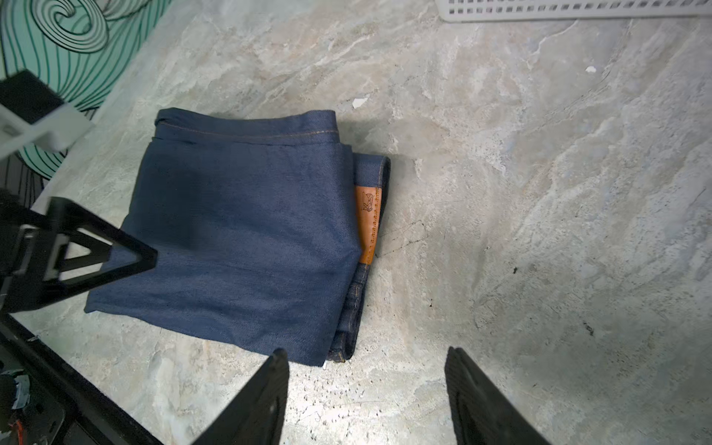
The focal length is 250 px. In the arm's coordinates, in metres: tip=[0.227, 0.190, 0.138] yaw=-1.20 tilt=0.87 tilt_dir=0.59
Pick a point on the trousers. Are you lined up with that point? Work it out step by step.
Trousers: pixel (247, 231)
Where the gripper would land, going straight down: (398, 344)
Offset right in the picture ≈ -0.157 m
Offset up in the picture ≈ 0.103 m
Picture right, in the arm's axes = (cos(yaw), sin(yaw)) = (cos(-1.20), sin(-1.20)) = (0.362, -0.932)
Picture up, in the arm's axes = (-sin(yaw), cos(yaw)) = (0.932, 0.362)
Move = offset right × picture right + offset up × picture up = -0.157 × (0.362, -0.932) + 0.103 × (0.932, 0.362) = (0.039, 0.184) m
Target = tip + move = (0.227, 0.190) + (0.039, 0.184) = (0.266, 0.374) m
Distance to move = √(0.039² + 0.184²) = 0.188 m
Lined up (within 0.02 m)? 0.188 ≥ 0.02, so no
